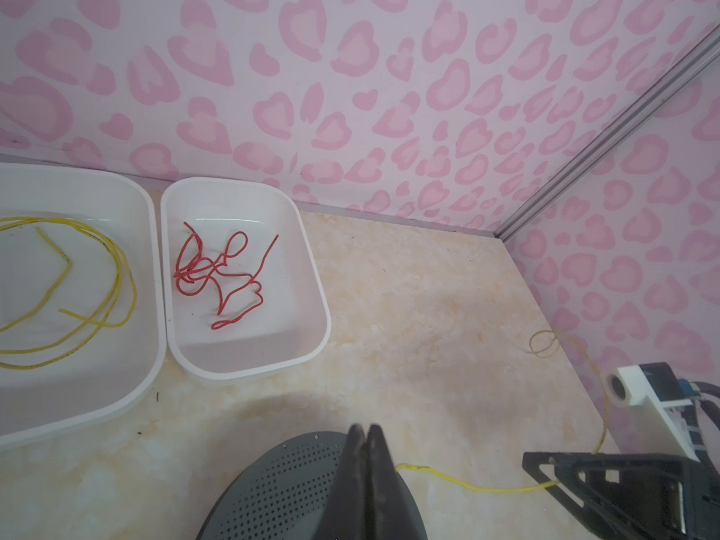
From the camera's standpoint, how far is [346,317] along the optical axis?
448 mm

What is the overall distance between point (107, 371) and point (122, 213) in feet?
0.553

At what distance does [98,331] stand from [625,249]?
869mm

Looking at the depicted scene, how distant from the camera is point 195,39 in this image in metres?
0.340

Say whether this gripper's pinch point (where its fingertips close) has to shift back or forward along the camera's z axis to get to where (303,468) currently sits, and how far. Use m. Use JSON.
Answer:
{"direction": "forward", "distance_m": 0.170}

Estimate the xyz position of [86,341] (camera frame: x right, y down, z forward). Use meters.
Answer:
(-0.256, 0.063, 0.286)

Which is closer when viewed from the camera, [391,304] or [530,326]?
[391,304]

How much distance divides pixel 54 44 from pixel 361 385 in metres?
0.487

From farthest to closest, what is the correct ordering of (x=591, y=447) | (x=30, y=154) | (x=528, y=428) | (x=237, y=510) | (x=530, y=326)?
(x=530, y=326) → (x=591, y=447) → (x=528, y=428) → (x=30, y=154) → (x=237, y=510)

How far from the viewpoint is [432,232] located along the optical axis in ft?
2.197

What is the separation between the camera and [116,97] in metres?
0.363

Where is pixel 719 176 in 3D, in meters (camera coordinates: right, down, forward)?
(0.612, -0.149, 0.509)

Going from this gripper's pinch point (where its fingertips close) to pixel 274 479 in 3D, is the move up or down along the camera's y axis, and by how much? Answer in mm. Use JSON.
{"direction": "down", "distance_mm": 112}

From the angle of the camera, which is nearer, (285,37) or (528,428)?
(285,37)

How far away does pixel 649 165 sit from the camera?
1.920 ft

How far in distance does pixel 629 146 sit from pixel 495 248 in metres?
0.315

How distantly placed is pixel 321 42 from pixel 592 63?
17.73 inches

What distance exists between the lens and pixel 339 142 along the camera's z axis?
49.0cm

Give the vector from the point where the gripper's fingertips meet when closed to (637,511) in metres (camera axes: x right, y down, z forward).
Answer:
(0.201, 0.112, 0.123)

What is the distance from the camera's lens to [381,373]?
1.393 ft

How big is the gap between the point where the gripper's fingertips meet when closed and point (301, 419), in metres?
0.284

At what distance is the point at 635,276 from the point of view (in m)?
0.600

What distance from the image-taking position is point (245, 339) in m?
0.364

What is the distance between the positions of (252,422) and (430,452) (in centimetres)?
23.0

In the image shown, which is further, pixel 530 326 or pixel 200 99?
pixel 530 326

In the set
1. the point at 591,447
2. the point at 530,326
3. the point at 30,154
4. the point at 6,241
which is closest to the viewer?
the point at 6,241

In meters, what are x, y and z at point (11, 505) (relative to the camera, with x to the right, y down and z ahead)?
(-0.261, 0.165, 0.228)
